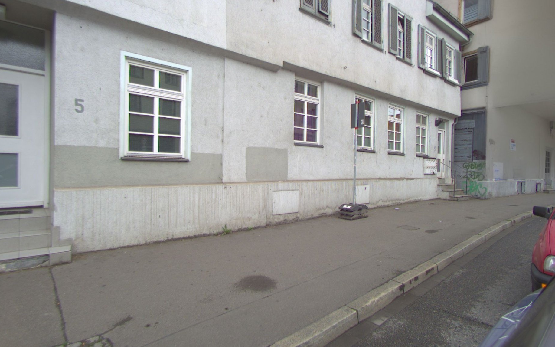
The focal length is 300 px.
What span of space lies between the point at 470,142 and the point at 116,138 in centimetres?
1489

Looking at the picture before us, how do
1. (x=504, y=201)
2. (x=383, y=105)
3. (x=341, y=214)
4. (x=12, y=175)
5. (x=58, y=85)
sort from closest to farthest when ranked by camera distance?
(x=58, y=85)
(x=12, y=175)
(x=341, y=214)
(x=383, y=105)
(x=504, y=201)

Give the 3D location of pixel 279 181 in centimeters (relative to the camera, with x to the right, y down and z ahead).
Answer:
(4, 18, 686)

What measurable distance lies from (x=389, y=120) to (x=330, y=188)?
3840 mm

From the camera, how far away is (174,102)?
5447 millimetres

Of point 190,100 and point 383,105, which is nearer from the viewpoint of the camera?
point 190,100

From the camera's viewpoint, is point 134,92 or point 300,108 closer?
point 134,92

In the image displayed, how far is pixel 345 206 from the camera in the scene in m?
7.78

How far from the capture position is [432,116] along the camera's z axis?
12413mm

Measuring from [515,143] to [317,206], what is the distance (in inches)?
493

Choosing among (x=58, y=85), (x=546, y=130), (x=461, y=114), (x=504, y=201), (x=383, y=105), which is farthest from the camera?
(x=546, y=130)

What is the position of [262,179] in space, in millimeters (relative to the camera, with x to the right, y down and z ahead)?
(-326, 129, 6654)

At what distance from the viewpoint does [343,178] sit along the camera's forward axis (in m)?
8.51

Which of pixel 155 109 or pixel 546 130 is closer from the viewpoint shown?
pixel 155 109

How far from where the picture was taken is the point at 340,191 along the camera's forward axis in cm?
837

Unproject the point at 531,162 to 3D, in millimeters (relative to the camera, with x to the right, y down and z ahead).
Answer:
(12729, -546, 15389)

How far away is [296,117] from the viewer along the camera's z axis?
25.8 ft

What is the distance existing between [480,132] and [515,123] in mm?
2367

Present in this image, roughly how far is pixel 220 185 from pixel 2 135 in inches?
138

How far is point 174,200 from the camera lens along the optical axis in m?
5.21

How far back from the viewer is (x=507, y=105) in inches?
552

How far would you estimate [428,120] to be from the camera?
1236cm

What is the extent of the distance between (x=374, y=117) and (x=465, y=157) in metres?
7.37
